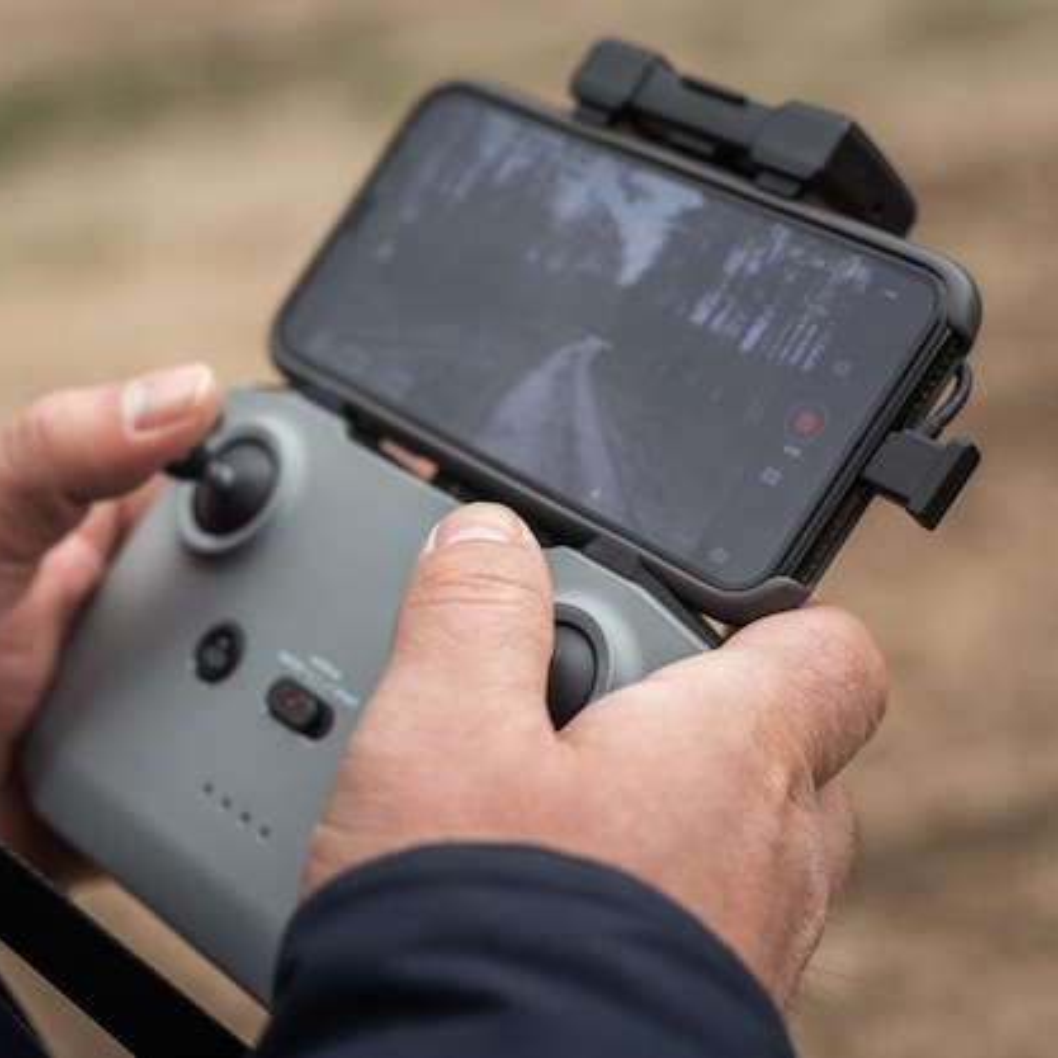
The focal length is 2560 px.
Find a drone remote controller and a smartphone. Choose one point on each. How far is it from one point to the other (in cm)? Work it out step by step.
Drone remote controller: pixel (270, 668), depth: about 52.3 cm
Smartphone: pixel (622, 343), depth: about 51.0 cm
Gap in the image plane: about 9.6 cm
Depth gap = 52.3 - 51.0 = 1.3 cm
Total distance = sqrt(gap in the image plane^2 + depth gap^2) = sqrt(9.6^2 + 1.3^2) = 9.7 cm
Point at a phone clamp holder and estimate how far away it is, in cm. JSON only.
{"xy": [744, 133], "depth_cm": 51.6}
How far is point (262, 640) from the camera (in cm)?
52.7
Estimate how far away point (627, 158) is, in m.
0.53
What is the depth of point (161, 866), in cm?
52.3
